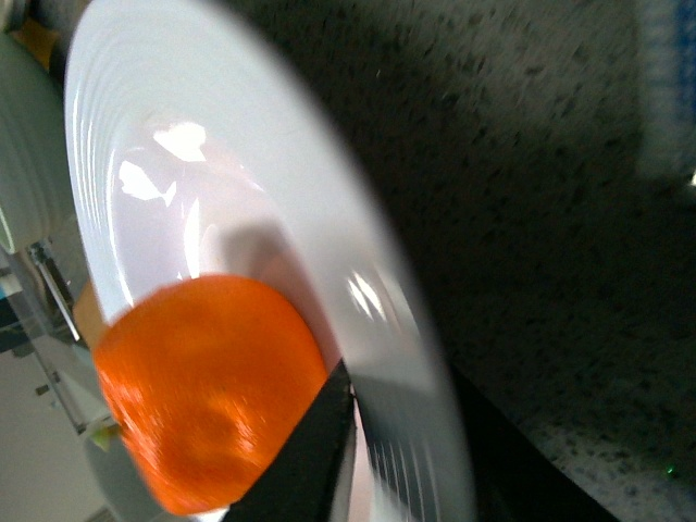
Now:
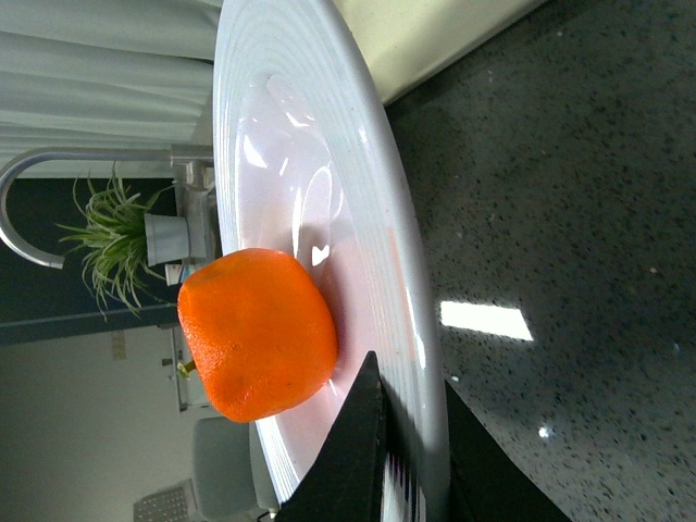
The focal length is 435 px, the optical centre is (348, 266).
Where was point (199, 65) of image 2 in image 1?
out of view
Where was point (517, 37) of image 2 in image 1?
out of view
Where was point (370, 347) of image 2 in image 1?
moved
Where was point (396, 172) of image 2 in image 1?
moved
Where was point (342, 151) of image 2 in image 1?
moved
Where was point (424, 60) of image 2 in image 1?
out of view
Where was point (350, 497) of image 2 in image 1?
on the gripper
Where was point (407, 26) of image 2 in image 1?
out of view
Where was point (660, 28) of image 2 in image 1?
out of view
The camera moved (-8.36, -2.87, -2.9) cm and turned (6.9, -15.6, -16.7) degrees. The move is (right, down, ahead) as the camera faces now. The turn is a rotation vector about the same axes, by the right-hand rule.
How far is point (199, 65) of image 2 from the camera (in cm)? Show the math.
Match in image 1: out of view, so can't triangulate
Depth by eye ≈ 79.2 cm
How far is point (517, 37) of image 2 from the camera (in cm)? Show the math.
Match in image 1: out of view, so can't triangulate
Depth by eye ≈ 20.2 cm
